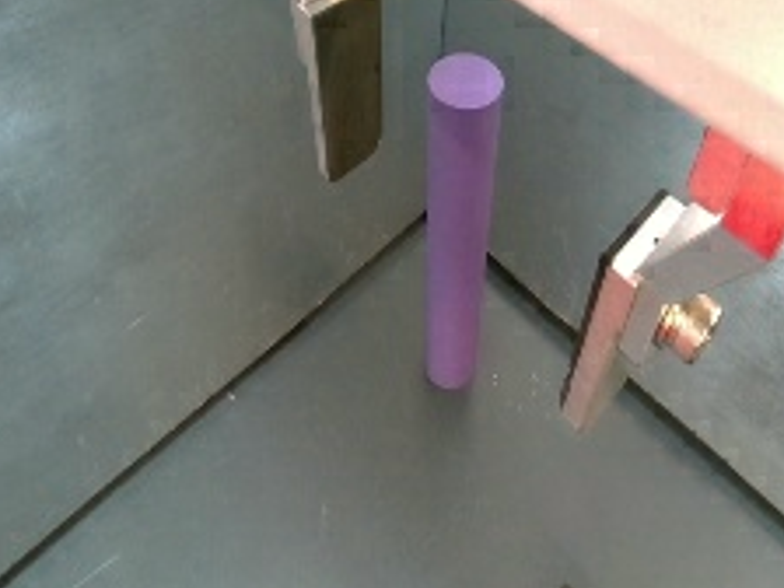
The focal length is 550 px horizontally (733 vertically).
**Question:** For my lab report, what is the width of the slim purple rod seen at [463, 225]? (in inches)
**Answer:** 1.1 in

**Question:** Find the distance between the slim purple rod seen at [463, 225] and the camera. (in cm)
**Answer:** 26.2 cm

